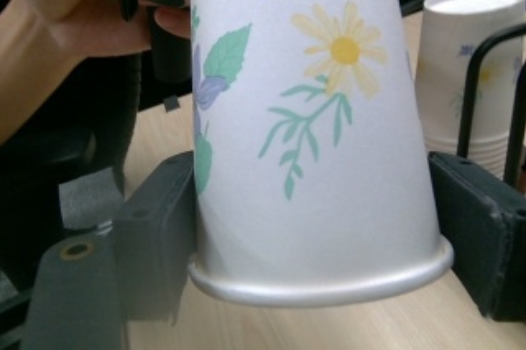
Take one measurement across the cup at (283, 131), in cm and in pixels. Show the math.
True size ≈ 4.3 cm
Endpoints: (196, 131), (419, 131)
Apparent size = 419 − 196 = 223 px
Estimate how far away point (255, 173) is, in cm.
6.0
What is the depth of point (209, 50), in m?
0.069
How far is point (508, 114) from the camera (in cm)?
21.6
